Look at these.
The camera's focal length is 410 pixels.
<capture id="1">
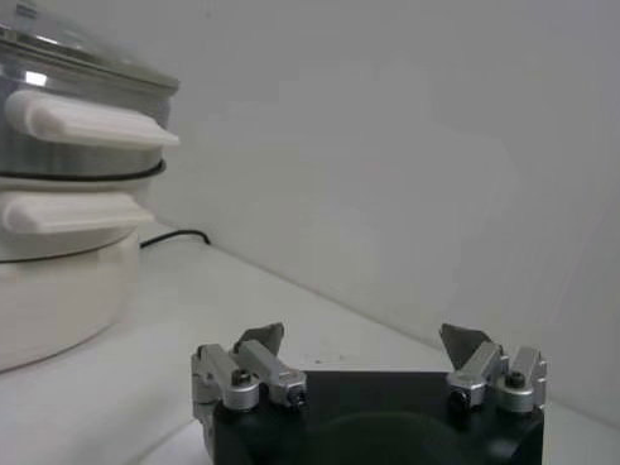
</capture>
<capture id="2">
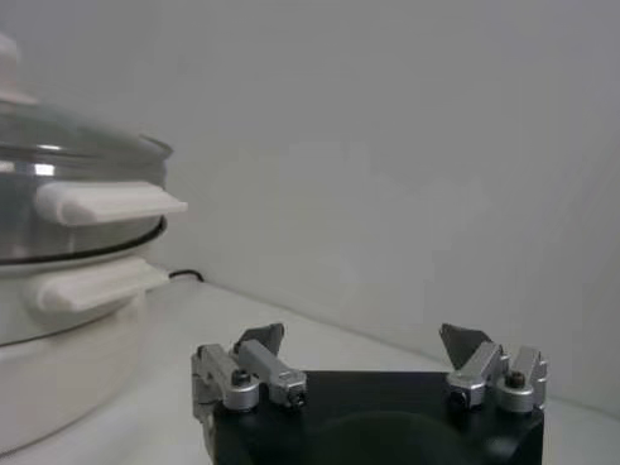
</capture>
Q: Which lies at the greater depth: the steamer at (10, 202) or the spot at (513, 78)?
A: the spot at (513, 78)
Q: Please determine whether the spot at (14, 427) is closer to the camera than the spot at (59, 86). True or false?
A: true
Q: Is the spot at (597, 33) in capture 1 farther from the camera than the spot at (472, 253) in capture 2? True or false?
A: false
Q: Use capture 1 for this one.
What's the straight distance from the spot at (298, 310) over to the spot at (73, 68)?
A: 35.9 centimeters
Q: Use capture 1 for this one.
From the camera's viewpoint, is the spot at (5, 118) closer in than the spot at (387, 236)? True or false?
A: true
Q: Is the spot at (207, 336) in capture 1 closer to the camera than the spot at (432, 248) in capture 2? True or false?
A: true
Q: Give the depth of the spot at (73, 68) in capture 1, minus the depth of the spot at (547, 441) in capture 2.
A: -16.4 centimeters
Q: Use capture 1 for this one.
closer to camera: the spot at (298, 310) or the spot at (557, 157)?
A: the spot at (557, 157)
